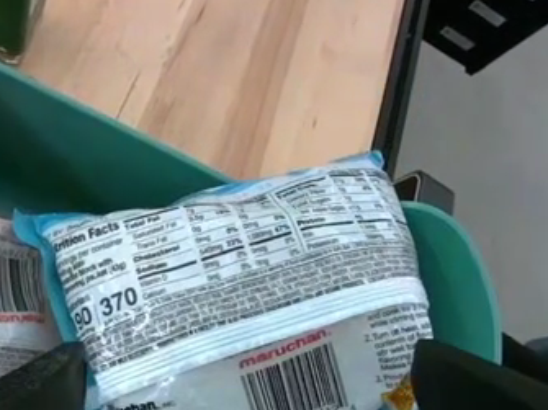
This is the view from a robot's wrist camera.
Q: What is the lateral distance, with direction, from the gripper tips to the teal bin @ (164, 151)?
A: Left: 1 inch
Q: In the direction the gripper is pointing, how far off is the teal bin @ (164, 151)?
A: 4 inches
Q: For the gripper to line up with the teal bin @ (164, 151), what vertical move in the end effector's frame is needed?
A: Up: 1 inch
